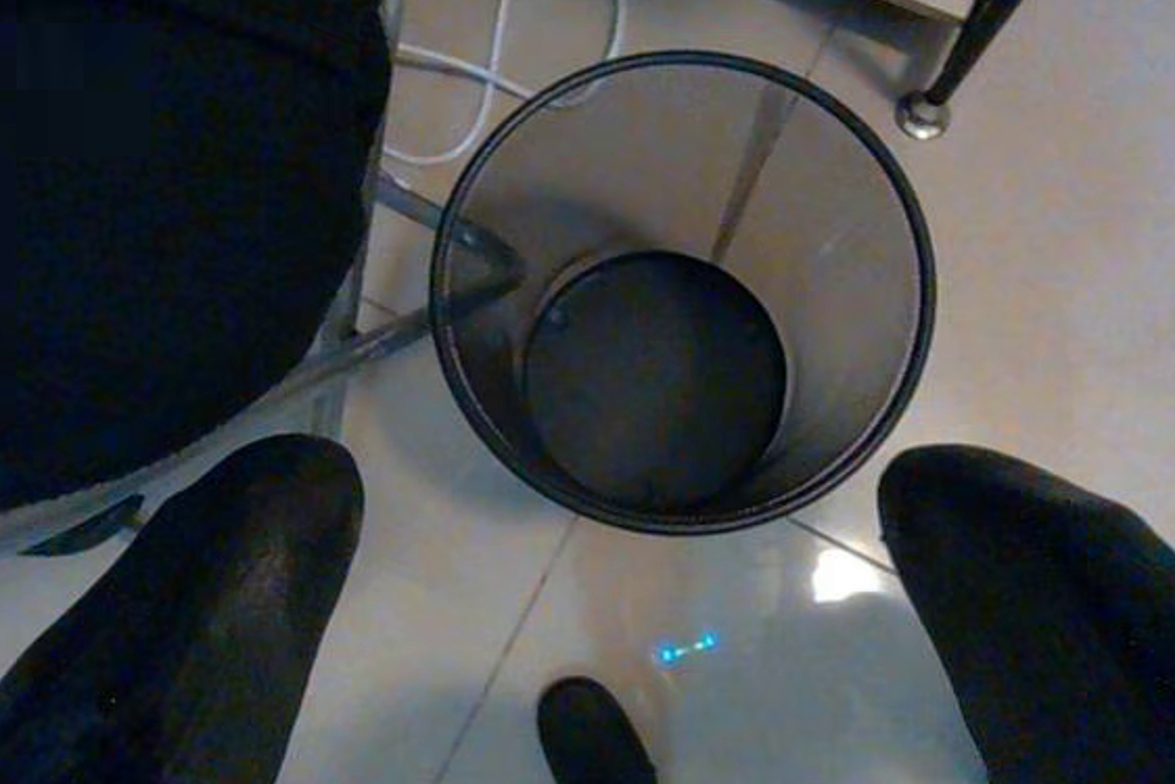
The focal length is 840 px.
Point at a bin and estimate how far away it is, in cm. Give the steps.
Pixel: (891, 203)
Edge pixels: (429, 292), (935, 292)
Size in pixels = 935 - 429 = 506 px
Actual size ≈ 25.6 cm
Distance from the camera = focal length * actual size / size in pixels = 840 * 25.6 / 506 = 42.5 cm
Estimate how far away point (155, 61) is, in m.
0.184
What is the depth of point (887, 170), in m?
0.429
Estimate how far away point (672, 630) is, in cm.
65.9
